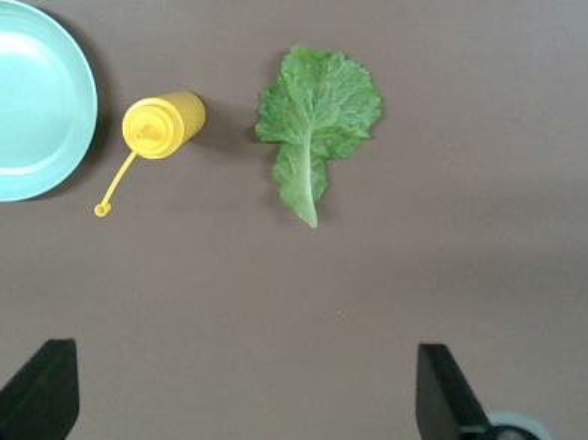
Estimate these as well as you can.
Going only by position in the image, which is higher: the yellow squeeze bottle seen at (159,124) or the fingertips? The yellow squeeze bottle seen at (159,124) is higher in the image.
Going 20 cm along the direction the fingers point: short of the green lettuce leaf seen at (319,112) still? yes
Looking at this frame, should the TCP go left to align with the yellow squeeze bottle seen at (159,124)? yes
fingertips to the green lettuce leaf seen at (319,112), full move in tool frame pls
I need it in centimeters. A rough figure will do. Using the gripper's own axes, the move from the fingertips to the green lettuce leaf seen at (319,112) is 4 cm right, 4 cm up and 41 cm forward.
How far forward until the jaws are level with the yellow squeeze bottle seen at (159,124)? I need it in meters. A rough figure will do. Approximately 0.28 m.
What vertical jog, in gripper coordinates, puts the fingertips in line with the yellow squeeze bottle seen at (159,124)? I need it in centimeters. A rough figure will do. For the arm to point straight at the yellow squeeze bottle seen at (159,124), its up/down shift in the gripper's frame is 4 cm up.
